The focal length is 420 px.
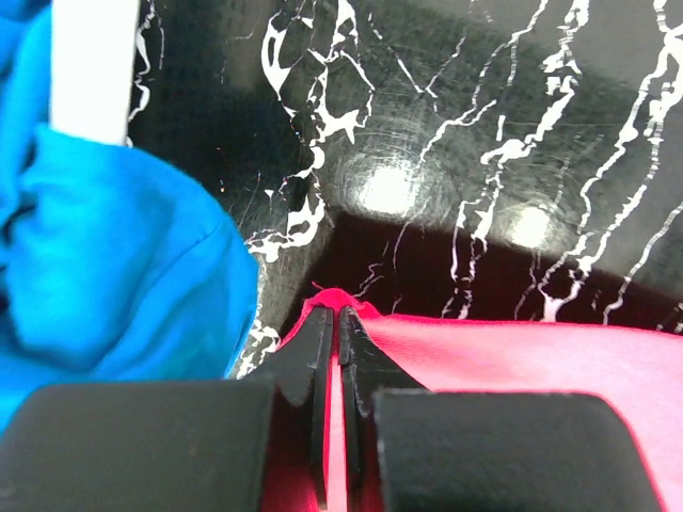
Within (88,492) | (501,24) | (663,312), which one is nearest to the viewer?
(88,492)

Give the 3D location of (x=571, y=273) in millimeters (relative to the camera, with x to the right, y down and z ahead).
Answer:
(126, 8, 228)

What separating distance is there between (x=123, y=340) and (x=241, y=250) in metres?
0.043

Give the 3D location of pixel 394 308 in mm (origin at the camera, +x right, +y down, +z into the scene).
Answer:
(28, 27, 231)

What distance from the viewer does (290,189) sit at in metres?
0.200

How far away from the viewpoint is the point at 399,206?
20.7 cm

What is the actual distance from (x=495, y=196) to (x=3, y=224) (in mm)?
192

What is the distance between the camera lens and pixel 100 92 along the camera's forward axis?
0.083 metres

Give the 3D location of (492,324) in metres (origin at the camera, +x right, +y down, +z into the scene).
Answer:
(0.087, 0.038, 0.242)

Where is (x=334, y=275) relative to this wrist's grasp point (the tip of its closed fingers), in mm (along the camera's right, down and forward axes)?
(-3, -11, 71)

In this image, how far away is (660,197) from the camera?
0.697ft

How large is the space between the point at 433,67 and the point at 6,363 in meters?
0.181

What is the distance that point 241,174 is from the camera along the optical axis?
19.6 centimetres

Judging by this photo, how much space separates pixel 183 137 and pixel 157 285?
10.4 cm

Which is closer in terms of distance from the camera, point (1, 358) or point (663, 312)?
point (1, 358)

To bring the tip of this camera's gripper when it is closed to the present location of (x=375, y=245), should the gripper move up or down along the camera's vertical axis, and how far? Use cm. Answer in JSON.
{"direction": "up", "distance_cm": 2.7}

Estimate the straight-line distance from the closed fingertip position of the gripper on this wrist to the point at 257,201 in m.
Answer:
0.081

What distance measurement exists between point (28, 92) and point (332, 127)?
0.120m

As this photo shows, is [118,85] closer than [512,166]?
Yes

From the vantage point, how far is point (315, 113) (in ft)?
0.612

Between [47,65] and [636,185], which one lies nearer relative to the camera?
[47,65]

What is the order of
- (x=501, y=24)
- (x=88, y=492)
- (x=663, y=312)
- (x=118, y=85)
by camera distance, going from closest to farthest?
(x=88, y=492) < (x=118, y=85) < (x=501, y=24) < (x=663, y=312)

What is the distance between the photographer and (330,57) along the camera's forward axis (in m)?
0.177

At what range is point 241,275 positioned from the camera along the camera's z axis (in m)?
0.133

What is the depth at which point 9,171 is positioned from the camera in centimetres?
8.9

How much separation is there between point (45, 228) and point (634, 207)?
0.821ft

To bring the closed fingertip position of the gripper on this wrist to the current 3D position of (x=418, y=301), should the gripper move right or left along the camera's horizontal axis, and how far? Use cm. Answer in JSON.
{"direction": "right", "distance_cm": 4.4}
